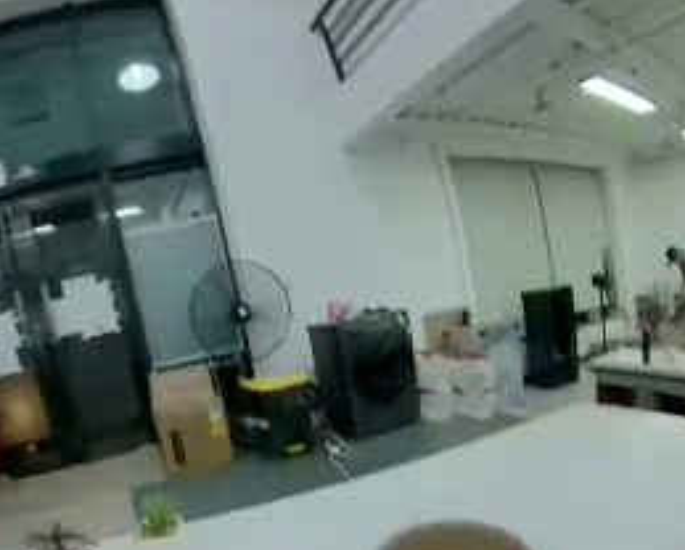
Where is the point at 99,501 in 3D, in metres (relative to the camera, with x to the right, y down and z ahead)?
(-1.570, 1.506, 2.078)

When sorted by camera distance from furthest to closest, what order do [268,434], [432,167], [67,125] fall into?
[432,167], [67,125], [268,434]

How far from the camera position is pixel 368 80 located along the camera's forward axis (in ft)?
12.621

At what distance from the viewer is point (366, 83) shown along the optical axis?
3.889m

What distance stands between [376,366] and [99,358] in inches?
95.76

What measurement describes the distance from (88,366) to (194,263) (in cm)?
142.7

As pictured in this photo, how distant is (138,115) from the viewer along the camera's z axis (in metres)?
3.849

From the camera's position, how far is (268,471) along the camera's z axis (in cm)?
251.4

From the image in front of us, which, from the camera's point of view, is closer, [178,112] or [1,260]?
[1,260]

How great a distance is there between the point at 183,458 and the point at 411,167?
3.819m

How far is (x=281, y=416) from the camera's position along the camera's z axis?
270.7 centimetres

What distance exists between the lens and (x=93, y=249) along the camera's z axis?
130.52 inches

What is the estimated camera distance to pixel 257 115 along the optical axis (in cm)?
403.8

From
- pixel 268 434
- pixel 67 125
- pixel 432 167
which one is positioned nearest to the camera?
pixel 268 434

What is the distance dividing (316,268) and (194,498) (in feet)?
8.070

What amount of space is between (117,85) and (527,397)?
5.391 metres

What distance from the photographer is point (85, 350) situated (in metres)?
3.105

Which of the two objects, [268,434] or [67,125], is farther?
[67,125]

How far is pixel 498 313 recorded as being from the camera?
5.325m

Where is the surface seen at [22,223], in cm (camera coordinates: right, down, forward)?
(-280.7, -68.9, 303.0)

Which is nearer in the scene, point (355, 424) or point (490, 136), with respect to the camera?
point (355, 424)

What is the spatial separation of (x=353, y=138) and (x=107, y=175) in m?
2.392

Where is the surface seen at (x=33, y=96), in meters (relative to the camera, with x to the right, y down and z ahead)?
(-2.841, -2.086, 3.369)
